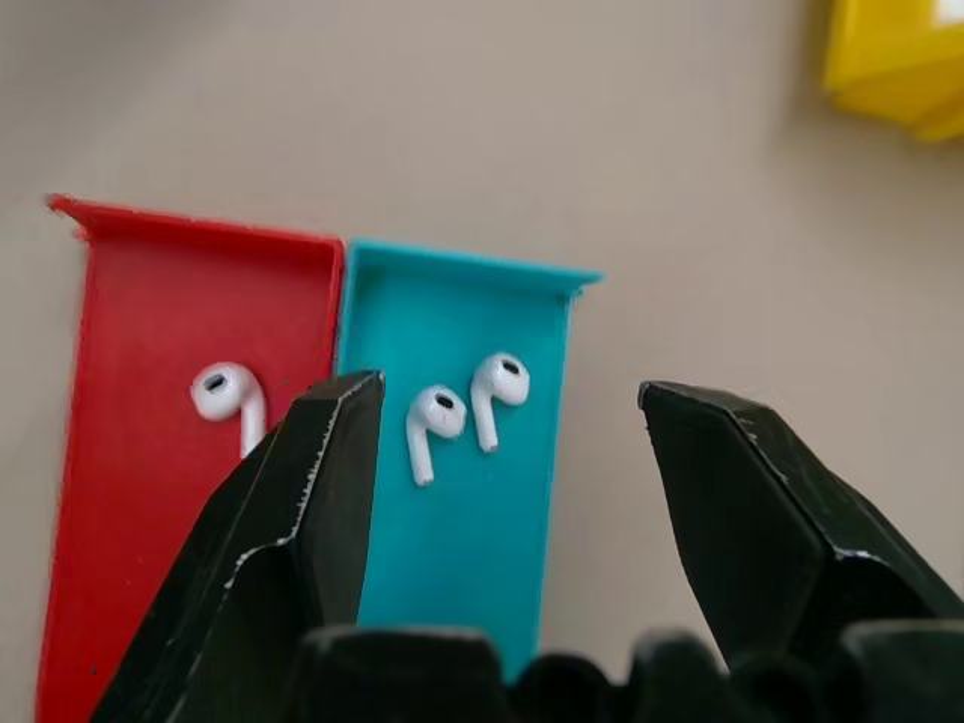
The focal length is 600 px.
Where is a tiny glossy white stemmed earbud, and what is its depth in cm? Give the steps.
Position in the image: (226, 390)
Opposite edges: (216, 421), (256, 381)
Span in the image = √((256 − 216)² + (421 − 381)²) = 57 px
Physical span ≈ 1.6 cm
Depth = focal length × physical span / span in the image = 600 × 1.6 / 57 = 16.8 cm
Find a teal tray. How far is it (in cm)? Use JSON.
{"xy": [410, 327], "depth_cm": 18.2}
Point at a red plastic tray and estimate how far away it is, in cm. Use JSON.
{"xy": [186, 294], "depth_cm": 17.1}
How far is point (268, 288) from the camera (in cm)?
17.4
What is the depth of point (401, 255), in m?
0.168
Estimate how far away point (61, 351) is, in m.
0.168
